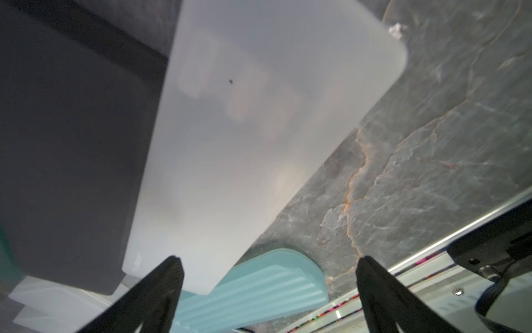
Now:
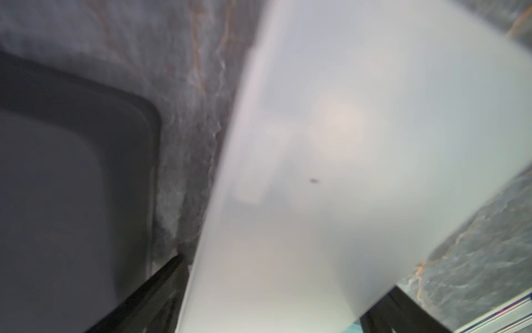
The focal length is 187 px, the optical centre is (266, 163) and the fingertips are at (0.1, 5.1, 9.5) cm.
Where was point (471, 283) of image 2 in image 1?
[391, 226]
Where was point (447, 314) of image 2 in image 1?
[374, 254]
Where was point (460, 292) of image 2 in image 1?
[382, 233]
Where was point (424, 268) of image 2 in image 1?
[350, 206]
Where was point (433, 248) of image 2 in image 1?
[354, 186]
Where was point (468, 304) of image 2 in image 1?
[391, 246]
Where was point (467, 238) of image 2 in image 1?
[382, 181]
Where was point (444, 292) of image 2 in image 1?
[369, 232]
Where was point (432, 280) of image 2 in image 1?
[357, 218]
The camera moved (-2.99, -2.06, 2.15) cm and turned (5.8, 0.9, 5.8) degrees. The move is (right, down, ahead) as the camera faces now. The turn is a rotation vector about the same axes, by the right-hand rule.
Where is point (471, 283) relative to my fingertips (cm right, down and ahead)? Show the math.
In image 1: (391, 226)
Lens distortion: small
With the camera's turn undone = (391, 226) rotated by (-5.8, -0.9, -5.8) degrees = (398, 234)
Shift in x = 398 − 471 = -73 px
Pixels from centre = 398 − 266 = 132 px
Depth = (focal length × move right − pixels from centre × move ahead) / shift = (187 × (-2.99) − 132 × 2.15) / (-73) = (-559.13 − 283.8) / (-73) = -842.93 / (-73) = 11.5 cm
Right of the camera ≈ 12.7 cm
Down from the camera ≈ 7.0 cm
From the fingertips = (right, down, depth) − fingertips = (12.7, 7.0, 11.5) − (0.1, 5.1, 9.5) = (12.6, 1.9, 2.0) cm
Between the fingers? no
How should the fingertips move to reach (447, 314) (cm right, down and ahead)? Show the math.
In image 1: (374, 254)
Lens distortion: small
With the camera's turn undone = (374, 254) rotated by (-5.8, -0.9, -5.8) degrees = (386, 266)
Shift in x = 386 − 447 = -61 px
Pixels from centre = 386 − 266 = 120 px
Depth = (focal length × move right − pixels from centre × move ahead) / shift = (187 × (-2.99) − 120 × 2.15) / (-61) = (-559.13 − 258) / (-61) = -817.13 / (-61) = 13.4 cm
Right of the camera ≈ 13.1 cm
Down from the camera ≈ 10.2 cm
From the fingertips = (right, down, depth) − fingertips = (13.1, 10.2, 13.4) − (0.1, 5.1, 9.5) = (13.0, 5.1, 3.9) cm
Between the fingers? no
